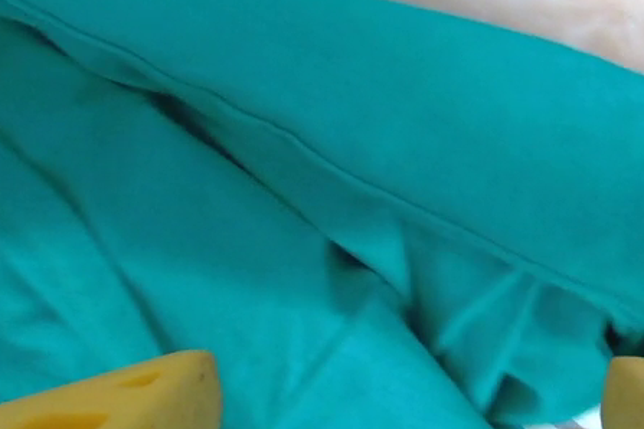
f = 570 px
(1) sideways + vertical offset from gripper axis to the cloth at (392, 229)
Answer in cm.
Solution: left 0.6cm, down 2.3cm
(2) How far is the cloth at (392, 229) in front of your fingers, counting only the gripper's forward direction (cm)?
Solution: ~8.7cm
